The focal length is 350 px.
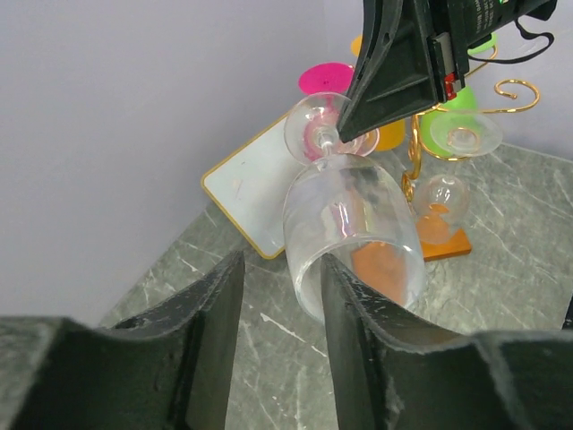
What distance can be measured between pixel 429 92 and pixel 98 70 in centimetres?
47.5

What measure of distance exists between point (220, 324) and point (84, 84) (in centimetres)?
54.2

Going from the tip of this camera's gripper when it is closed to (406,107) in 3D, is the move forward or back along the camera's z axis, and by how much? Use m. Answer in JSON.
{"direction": "forward", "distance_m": 0.135}

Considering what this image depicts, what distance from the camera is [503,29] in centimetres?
65.3

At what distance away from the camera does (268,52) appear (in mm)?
784

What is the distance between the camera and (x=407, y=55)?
0.865 feet

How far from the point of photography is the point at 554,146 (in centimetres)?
75.6

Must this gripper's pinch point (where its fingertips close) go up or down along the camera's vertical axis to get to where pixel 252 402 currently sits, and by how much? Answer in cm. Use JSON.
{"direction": "down", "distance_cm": 28.1}

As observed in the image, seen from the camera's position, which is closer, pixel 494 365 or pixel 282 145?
pixel 494 365

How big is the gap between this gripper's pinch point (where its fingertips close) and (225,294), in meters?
0.048

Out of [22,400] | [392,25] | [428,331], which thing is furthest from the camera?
[392,25]

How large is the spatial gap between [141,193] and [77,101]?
201 mm

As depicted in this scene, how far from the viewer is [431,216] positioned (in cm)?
45.2

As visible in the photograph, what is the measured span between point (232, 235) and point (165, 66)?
35.3 cm

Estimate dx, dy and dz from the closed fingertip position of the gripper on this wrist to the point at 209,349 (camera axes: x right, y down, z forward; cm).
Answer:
(-2.0, 1.4, -6.4)

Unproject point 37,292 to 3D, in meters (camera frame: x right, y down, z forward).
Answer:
(-0.410, 0.124, 0.572)

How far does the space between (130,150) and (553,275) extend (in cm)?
75.9

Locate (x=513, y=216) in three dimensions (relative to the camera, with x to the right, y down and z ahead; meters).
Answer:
(0.437, -0.002, 0.666)

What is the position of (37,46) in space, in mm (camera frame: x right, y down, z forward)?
(-319, -220, 445)

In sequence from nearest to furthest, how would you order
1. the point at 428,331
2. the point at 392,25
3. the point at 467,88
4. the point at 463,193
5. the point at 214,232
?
the point at 428,331, the point at 392,25, the point at 463,193, the point at 467,88, the point at 214,232

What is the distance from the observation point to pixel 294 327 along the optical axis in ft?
2.041

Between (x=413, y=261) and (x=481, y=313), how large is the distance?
494 millimetres

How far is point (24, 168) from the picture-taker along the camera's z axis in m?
0.488

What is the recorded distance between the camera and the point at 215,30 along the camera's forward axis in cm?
64.8

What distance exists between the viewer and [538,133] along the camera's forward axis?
75.7cm

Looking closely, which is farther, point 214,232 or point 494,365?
point 214,232

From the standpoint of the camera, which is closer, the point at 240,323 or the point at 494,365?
the point at 494,365
